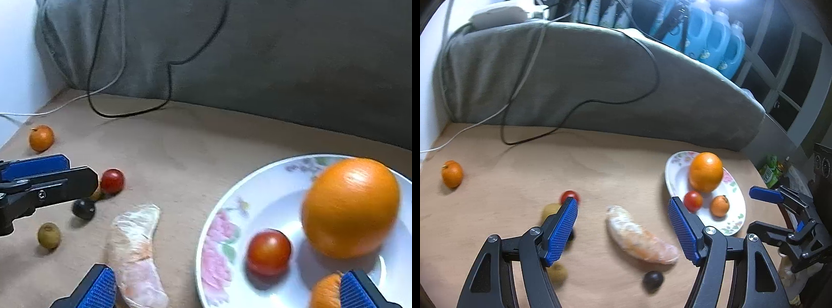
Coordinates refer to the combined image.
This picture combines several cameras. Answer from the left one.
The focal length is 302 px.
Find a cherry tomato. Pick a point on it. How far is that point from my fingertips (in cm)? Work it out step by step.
Where the fingertips would meet: at (227, 271), depth ≈ 12.9 cm
Cherry tomato: at (268, 252), depth ≈ 19.3 cm
Forward = object depth - fingertip depth = 19.3 - 12.9 = 6.4 cm
Right of the fingertips ≈ 2.7 cm
Down from the fingertips ≈ 0.5 cm
Straight-line distance = sqrt(forward^2 + right^2 + down^2) = sqrt(6.4^2 + 2.7^2 + 0.5^2) = 7.0 cm
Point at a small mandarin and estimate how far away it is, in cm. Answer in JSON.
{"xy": [326, 304], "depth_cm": 15.8}
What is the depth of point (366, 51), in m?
0.221
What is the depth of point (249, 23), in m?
0.261
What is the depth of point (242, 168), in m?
0.288
